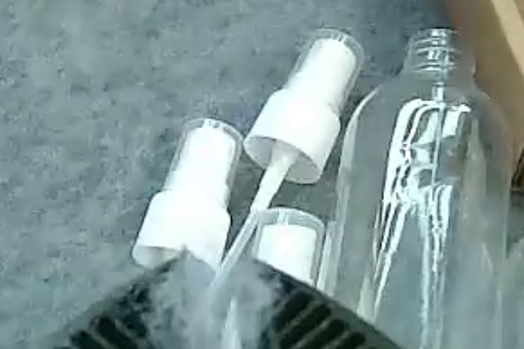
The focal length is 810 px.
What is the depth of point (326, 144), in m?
0.22
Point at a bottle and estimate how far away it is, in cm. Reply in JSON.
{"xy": [424, 170], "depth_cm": 19.4}
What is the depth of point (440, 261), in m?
0.19
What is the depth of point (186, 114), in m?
0.25
